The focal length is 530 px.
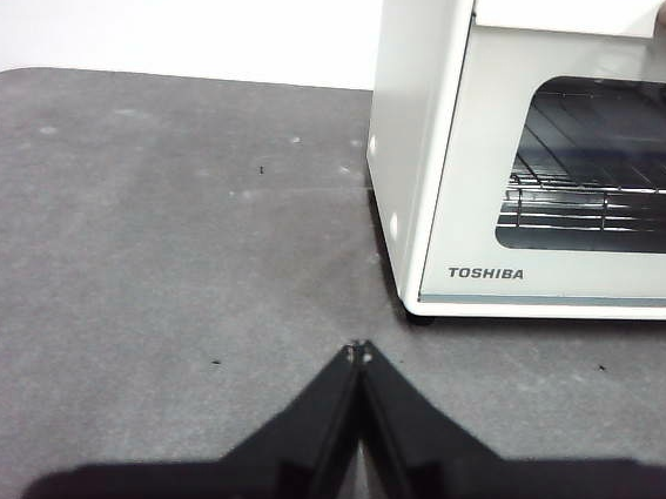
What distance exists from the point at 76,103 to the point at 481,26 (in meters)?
0.50

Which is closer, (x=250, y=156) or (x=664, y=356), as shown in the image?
(x=664, y=356)

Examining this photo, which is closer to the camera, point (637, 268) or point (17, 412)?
point (17, 412)

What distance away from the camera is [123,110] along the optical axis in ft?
1.87

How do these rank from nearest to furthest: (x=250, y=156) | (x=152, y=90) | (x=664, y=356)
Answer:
(x=664, y=356) → (x=250, y=156) → (x=152, y=90)

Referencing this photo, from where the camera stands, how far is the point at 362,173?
0.48m

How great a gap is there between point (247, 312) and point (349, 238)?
0.347 feet

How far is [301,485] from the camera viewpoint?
0.07 meters

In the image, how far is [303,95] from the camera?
0.66 m

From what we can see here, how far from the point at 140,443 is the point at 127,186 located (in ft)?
0.82

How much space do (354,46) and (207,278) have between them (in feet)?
1.50

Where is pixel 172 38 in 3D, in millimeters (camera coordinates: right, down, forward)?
(-196, -259, 667)

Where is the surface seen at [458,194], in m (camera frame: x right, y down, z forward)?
(0.058, -0.025, 0.243)

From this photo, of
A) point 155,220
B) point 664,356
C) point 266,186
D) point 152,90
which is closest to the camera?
point 664,356

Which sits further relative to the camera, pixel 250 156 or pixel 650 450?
pixel 250 156

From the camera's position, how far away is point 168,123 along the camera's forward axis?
0.55 metres

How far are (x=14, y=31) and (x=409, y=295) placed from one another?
628 mm

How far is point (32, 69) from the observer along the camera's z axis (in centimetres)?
66.9

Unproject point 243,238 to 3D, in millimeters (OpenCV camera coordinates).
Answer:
(-62, -7, 375)

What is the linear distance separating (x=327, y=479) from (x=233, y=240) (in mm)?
302

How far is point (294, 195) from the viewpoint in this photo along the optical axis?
17.14 inches

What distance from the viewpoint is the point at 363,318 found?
0.31 meters

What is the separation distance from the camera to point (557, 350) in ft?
0.98
